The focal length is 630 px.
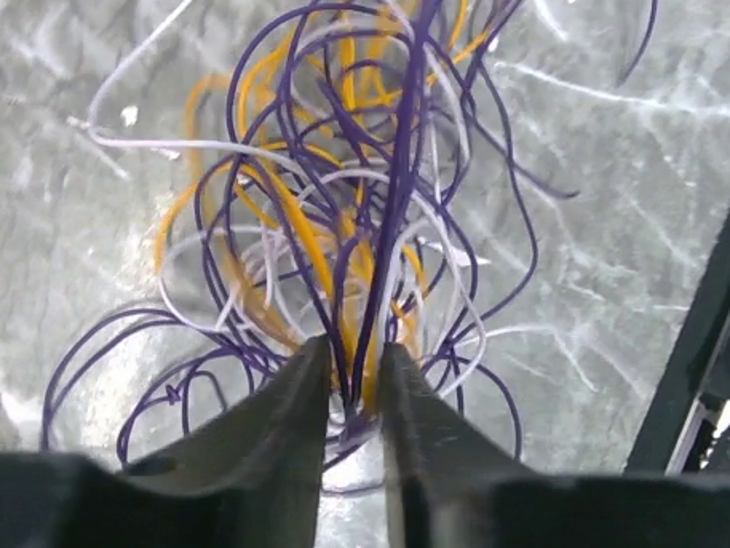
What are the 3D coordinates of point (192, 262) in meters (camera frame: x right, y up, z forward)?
(-0.067, 0.004, 0.245)

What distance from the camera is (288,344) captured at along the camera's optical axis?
0.256 metres

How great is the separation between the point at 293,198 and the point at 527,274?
10.7cm

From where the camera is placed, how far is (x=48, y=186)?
0.761 feet

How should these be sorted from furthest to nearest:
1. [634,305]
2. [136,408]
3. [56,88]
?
[634,305], [136,408], [56,88]

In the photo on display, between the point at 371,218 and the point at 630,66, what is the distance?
129 mm

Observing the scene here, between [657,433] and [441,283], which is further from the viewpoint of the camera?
[657,433]

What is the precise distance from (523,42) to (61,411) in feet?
0.773

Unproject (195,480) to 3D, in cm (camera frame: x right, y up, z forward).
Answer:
(-1.9, -2.3, 6.9)

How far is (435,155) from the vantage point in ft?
0.828

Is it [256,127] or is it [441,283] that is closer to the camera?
[256,127]

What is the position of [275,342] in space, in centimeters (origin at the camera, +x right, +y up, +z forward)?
(-3.6, -2.8, 25.5)

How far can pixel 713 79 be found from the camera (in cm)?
26.9

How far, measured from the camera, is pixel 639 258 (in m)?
0.277

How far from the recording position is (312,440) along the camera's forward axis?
0.340 ft

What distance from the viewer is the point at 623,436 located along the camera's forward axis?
0.292 meters

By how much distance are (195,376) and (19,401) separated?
0.067 m

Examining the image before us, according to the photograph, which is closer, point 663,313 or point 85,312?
point 85,312

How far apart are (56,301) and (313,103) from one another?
12.4 cm

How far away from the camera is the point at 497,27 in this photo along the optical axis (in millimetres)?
250

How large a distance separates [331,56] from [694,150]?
0.540 feet

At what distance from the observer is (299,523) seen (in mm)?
91

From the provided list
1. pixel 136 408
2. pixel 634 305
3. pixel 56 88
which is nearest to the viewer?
pixel 56 88
